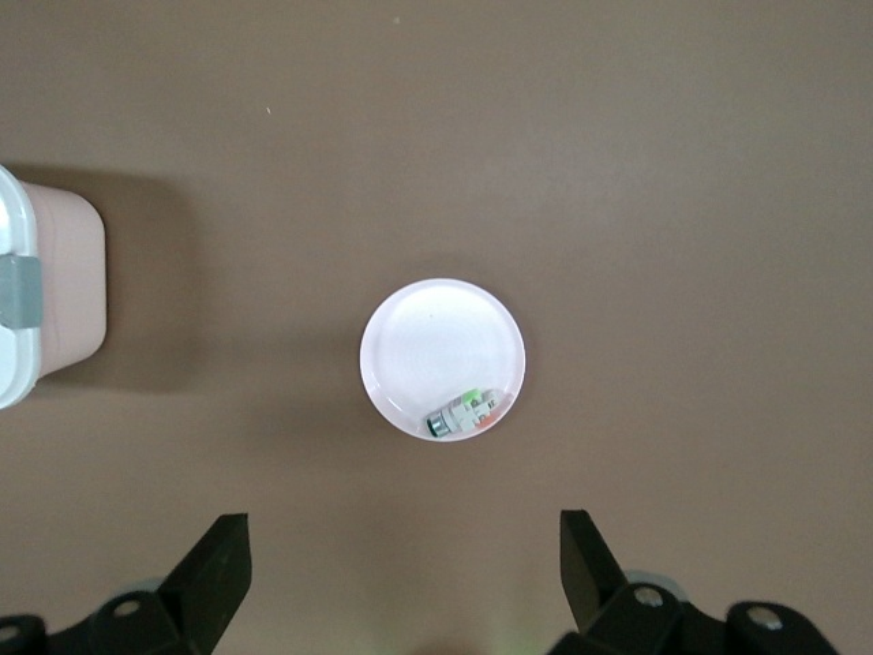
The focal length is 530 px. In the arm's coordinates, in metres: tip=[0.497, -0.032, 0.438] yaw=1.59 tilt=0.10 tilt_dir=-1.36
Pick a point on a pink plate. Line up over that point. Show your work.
Pink plate: pixel (442, 359)
Going straight down, the gripper lands at: (463, 330)
Gap right in the picture ≈ -0.025 m
Gap up in the picture ≈ -0.035 m
Picture right, in the arm's axes = (cos(yaw), sin(yaw)) = (cos(1.59), sin(1.59)) = (-0.019, 1.000)
Picture up, in the arm's axes = (-sin(yaw), cos(yaw)) = (-1.000, -0.019)
Move = gap right * picture right + gap up * picture up = -0.025 * (-0.019, 1.000) + (-0.035) * (-1.000, -0.019) = (0.035, -0.024) m
New position = tip + move = (0.497, -0.032) + (0.035, -0.024) = (0.532, -0.056) m
Distance to move = sqrt(0.035^2 + (-0.024)^2) = 0.042 m
Lined up before the move (within 0.02 m)? 0.042 >= 0.02, so no
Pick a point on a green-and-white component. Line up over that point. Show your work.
Green-and-white component: pixel (464, 412)
Going straight down, the gripper lands at: (463, 330)
Gap right in the picture ≈ 0.001 m
Gap up in the picture ≈ -0.087 m
Picture right, in the arm's axes = (cos(yaw), sin(yaw)) = (cos(1.59), sin(1.59)) = (-0.019, 1.000)
Picture up, in the arm's axes = (-sin(yaw), cos(yaw)) = (-1.000, -0.019)
Move = gap right * picture right + gap up * picture up = 0.001 * (-0.019, 1.000) + (-0.087) * (-1.000, -0.019) = (0.087, 0.003) m
New position = tip + move = (0.497, -0.032) + (0.087, 0.003) = (0.584, -0.029) m
Distance to move = sqrt(0.087^2 + 0.003^2) = 0.087 m
Lined up before the move (within 0.02 m)? 0.087 >= 0.02, so no
